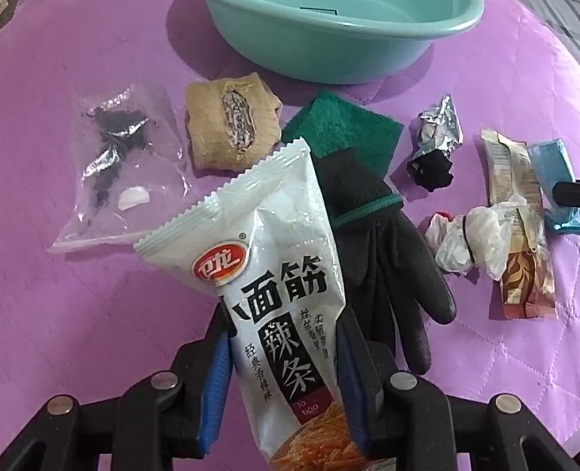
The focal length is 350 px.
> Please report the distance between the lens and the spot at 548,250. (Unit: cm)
22.2
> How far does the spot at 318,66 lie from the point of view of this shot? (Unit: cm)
24.2
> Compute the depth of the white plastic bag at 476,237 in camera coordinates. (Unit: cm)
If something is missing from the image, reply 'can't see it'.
20.3
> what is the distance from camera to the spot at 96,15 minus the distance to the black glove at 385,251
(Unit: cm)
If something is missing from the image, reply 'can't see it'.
9.3
